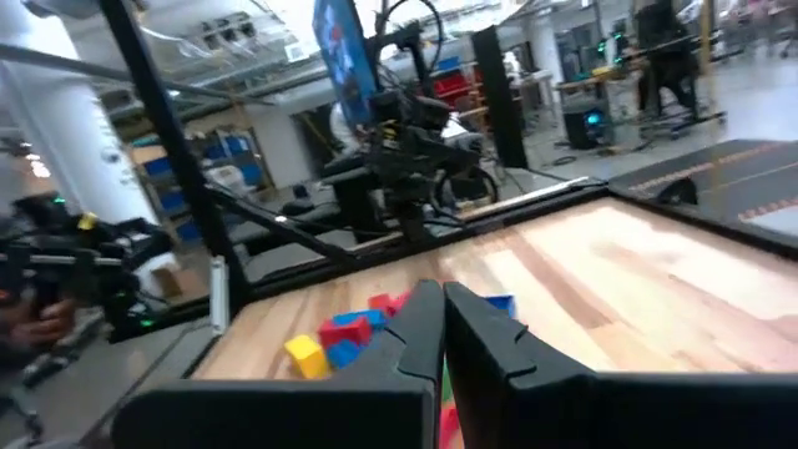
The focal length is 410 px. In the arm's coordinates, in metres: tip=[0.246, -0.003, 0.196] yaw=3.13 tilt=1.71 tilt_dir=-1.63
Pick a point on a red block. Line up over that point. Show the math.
Red block: pixel (355, 332)
Going straight down, the gripper lands: below the image
Gap right in the image: about -0.122 m
Gap up in the image: about 0.358 m
Image right, in the arm's axes = (cos(yaw), sin(yaw)) = (cos(3.13), sin(3.13)) = (-1.000, 0.012)
Image up, in the arm's axes = (-sin(yaw), cos(yaw)) = (-0.012, -1.000)
Move = gap right * image right + gap up * image up = -0.122 * (-1.000, 0.012) + 0.358 * (-0.012, -1.000) = (0.118, -0.359) m
Goal = tip + move = (0.246, -0.003) + (0.118, -0.359) = (0.364, -0.362) m
Distance to move = sqrt(0.118^2 + (-0.359)^2) = 0.378 m
Already lined up (within 0.02 m)? 0.378 >= 0.02, so no
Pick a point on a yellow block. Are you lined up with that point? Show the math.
Yellow block: pixel (306, 351)
Going straight down, the gripper lands: below the image
Gap right in the image: about -0.178 m
Gap up in the image: about 0.332 m
Image right, in the arm's axes = (cos(yaw), sin(yaw)) = (cos(3.13), sin(3.13)) = (-1.000, 0.012)
Image up, in the arm's axes = (-sin(yaw), cos(yaw)) = (-0.012, -1.000)
Move = gap right * image right + gap up * image up = -0.178 * (-1.000, 0.012) + 0.332 * (-0.012, -1.000) = (0.174, -0.334) m
Goal = tip + move = (0.246, -0.003) + (0.174, -0.334) = (0.420, -0.337) m
Distance to move = sqrt(0.174^2 + (-0.334)^2) = 0.377 m
Lined up (within 0.02 m)? 0.377 >= 0.02, so no
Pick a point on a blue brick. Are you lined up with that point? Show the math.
Blue brick: pixel (375, 317)
Going straight down, the gripper lands: below the image
Gap right in the image: about -0.099 m
Gap up in the image: about 0.388 m
Image right, in the arm's axes = (cos(yaw), sin(yaw)) = (cos(3.13), sin(3.13)) = (-1.000, 0.012)
Image up, in the arm's axes = (-sin(yaw), cos(yaw)) = (-0.012, -1.000)
Move = gap right * image right + gap up * image up = -0.099 * (-1.000, 0.012) + 0.388 * (-0.012, -1.000) = (0.094, -0.389) m
Goal = tip + move = (0.246, -0.003) + (0.094, -0.389) = (0.340, -0.392) m
Distance to move = sqrt(0.094^2 + (-0.389)^2) = 0.400 m
Lined up (within 0.02 m)? 0.400 >= 0.02, so no
